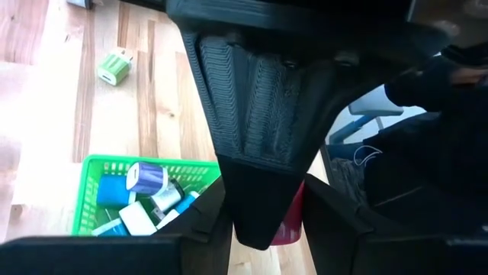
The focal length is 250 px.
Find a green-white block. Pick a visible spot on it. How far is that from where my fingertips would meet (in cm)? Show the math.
Where the fingertips would meet: at (269, 183), depth ~ 11.0 cm
Green-white block: at (114, 68), depth ~ 33.0 cm
Ahead = object depth - fingertip depth = 33.0 - 11.0 = 22.0 cm
Right of the fingertips ~ -18.7 cm
Down from the fingertips ~ -11.5 cm
Distance = sqrt(ahead**2 + right**2 + down**2) = sqrt(22.0**2 + (-18.7)**2 + (-11.5)**2) = 31.1 cm
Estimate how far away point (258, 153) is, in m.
0.069
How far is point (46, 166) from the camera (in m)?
0.275
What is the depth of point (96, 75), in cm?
34.1
